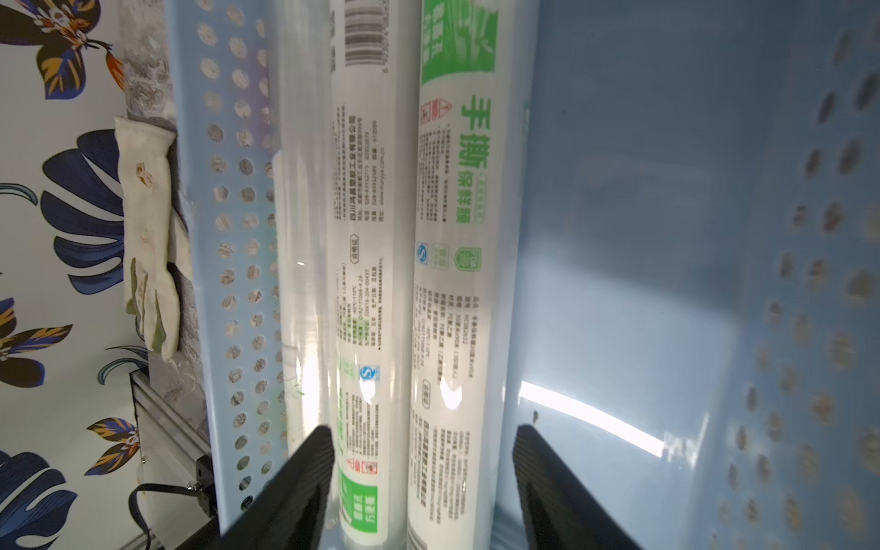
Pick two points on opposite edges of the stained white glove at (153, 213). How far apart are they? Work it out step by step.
Physical span ≈ 24.4 cm
Endpoints: (149, 125), (161, 353)
Span in the image = √((161 − 149)² + (353 − 125)²) = 228 px
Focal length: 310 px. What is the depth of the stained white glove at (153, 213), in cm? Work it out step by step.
Depth = focal length × physical span / span in the image = 310 × 24.4 / 228 = 33.2 cm
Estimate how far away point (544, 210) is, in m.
0.149
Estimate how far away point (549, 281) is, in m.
0.152
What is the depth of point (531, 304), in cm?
15.8
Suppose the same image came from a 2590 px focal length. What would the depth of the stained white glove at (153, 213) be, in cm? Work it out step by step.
Depth = focal length × physical span / span in the image = 2590 × 24.4 / 228 = 277.2 cm
